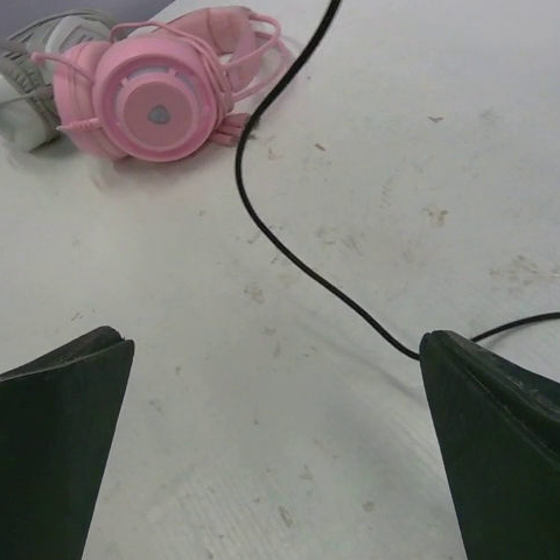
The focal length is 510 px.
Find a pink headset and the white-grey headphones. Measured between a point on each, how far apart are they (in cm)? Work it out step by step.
Pink headset: at (147, 92), depth ~ 39.7 cm
White-grey headphones: at (9, 90), depth ~ 47.9 cm
Offset across the image ~ 15.8 cm
Depth offset = 47.9 - 39.7 = 8.2 cm
Distance = sqrt(offset across the image**2 + depth offset**2) = sqrt(15.8**2 + 8.2**2) = 17.8 cm
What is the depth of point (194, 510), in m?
0.285
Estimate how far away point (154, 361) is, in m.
0.353
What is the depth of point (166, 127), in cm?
41.7
